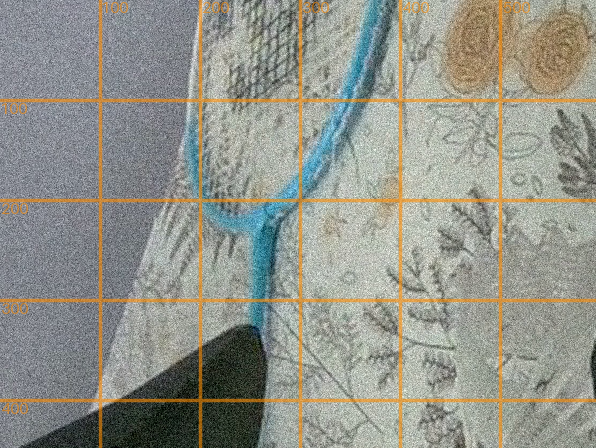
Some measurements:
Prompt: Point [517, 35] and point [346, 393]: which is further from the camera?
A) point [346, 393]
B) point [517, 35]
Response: A

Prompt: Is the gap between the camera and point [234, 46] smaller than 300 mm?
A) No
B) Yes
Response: A

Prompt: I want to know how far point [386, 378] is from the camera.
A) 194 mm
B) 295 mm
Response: B

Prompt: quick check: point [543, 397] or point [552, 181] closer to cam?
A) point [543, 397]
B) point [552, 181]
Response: A

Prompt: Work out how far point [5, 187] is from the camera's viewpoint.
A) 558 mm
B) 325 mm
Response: A

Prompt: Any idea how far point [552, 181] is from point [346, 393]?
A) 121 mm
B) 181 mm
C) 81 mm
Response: A

